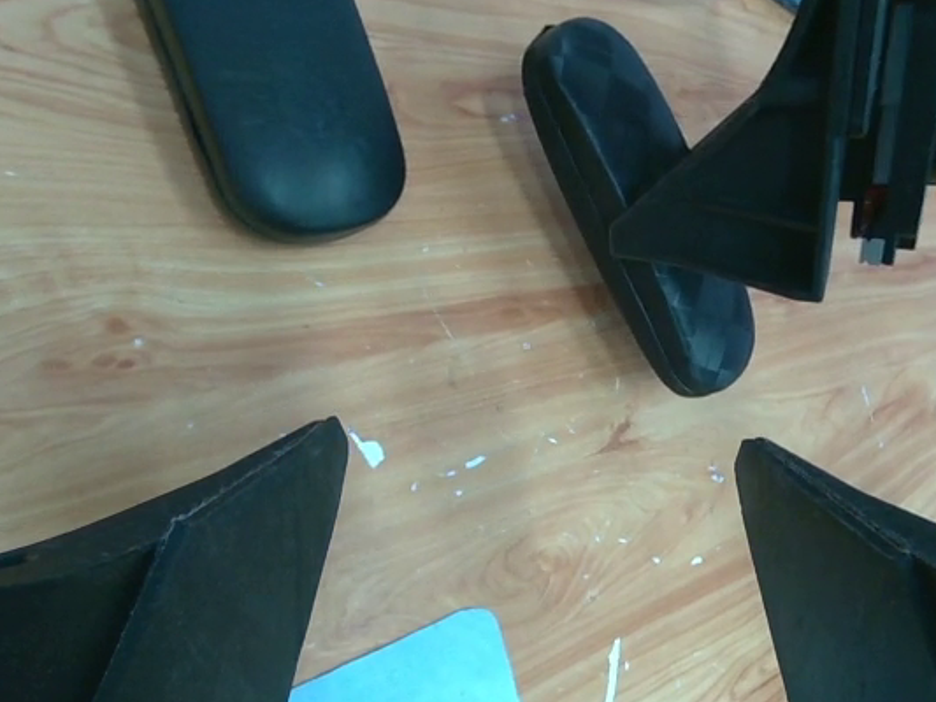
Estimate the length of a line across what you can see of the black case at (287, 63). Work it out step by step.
Physical size ≈ 6.3 cm
Opposite edges: (181, 104), (366, 33)
Apparent size = √((366 - 181)² + (104 - 33)²) = 198 px
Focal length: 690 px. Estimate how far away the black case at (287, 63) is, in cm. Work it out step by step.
Distance = focal length · physical size / apparent size = 690 · 6.3 / 198 = 22.0 cm
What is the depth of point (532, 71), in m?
0.254
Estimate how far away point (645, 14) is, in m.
0.377
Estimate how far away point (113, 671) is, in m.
0.071
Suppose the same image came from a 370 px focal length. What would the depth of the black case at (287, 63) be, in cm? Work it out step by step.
Distance = focal length · physical size / apparent size = 370 · 6.3 / 198 = 11.8 cm
